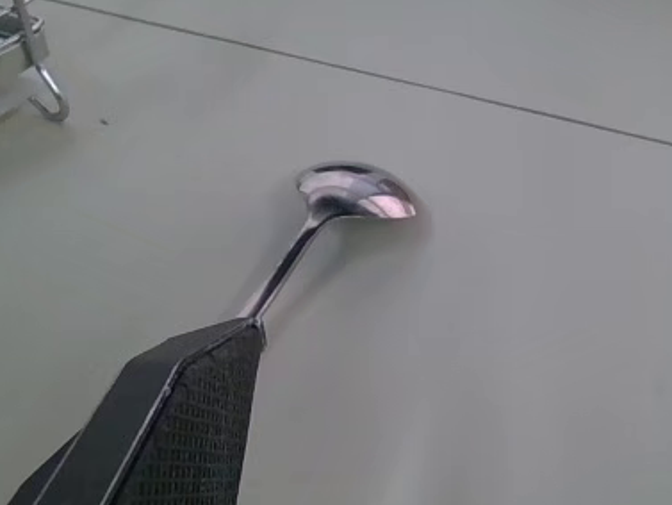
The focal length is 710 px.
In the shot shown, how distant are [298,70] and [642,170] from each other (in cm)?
14.3

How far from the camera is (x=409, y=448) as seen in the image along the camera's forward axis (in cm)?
17.0

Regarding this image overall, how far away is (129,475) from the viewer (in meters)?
0.063

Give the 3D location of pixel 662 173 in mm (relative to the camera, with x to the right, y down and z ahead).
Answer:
(123, -30, 257)

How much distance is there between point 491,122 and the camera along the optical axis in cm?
27.3

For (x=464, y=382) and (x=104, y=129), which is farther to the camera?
(x=104, y=129)

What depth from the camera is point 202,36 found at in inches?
12.42

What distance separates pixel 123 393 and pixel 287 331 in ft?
0.397

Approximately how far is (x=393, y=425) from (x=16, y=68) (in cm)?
19.0

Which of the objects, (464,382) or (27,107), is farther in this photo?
(27,107)

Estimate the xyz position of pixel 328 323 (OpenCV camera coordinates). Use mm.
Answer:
(-1, 20, 195)

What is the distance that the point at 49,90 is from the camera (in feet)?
0.913

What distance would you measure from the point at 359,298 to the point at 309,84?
119mm

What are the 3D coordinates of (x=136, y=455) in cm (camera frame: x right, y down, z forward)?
(-1.8, 1.8, 6.4)

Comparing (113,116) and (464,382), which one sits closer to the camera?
(464,382)

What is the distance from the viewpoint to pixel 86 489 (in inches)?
2.40

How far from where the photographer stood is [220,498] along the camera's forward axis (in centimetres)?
8.1

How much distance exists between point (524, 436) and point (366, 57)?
190mm

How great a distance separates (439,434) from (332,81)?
0.549 feet

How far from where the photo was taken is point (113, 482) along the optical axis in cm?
6.1

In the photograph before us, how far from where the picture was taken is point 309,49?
0.311 meters
